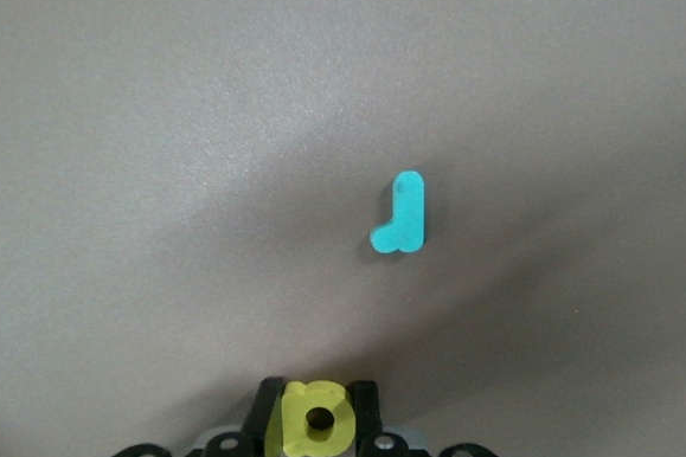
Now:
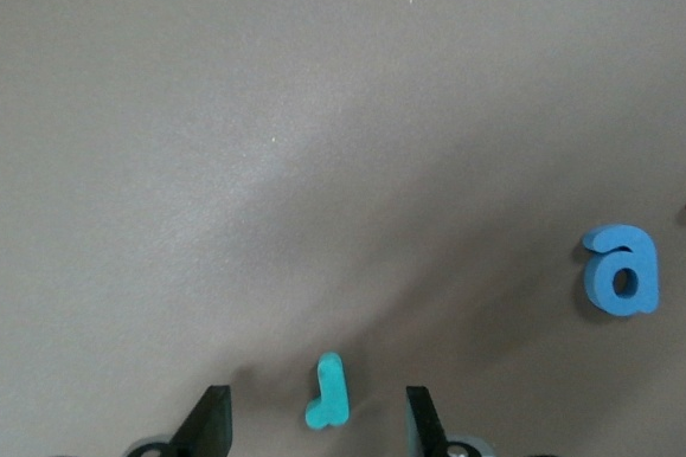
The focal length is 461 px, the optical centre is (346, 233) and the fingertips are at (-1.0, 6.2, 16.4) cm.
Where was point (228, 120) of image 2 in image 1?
out of view
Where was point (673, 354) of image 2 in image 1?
out of view
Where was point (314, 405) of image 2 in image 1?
[384, 226]
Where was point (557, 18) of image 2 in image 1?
out of view
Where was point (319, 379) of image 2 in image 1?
[393, 196]
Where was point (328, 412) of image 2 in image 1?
[400, 237]
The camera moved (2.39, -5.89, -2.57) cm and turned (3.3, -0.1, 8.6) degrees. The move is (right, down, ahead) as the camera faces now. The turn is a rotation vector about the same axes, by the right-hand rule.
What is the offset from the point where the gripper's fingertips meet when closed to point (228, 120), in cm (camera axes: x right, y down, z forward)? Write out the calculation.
Same point in image 1: out of view, so can't triangulate
Depth ≈ 16.8 cm
Right of the camera = (x - centre x) × depth / focal length = (228 - 346) × 16.8 / 461 = -4.3 cm
Down from the camera = (y - centre y) × depth / focal length = (120 - 233) × 16.8 / 461 = -4.1 cm
Offset = (right, down, depth) - fingertips = (-4.3, -4.1, 16.8) - (-1.0, 6.2, 16.4) = (-3.3, -10.3, 0.4) cm
Between the fingers? no
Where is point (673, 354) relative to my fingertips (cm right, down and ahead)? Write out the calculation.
Same point in image 1: out of view, so can't triangulate
Depth ≈ 17.5 cm
Right of the camera ≈ 12.6 cm
Down from the camera ≈ 4.7 cm
Offset = (right, down, depth) - fingertips = (12.6, 4.7, 17.5) - (-1.0, 6.2, 16.4) = (13.6, -1.5, 1.1) cm
Between the fingers? no
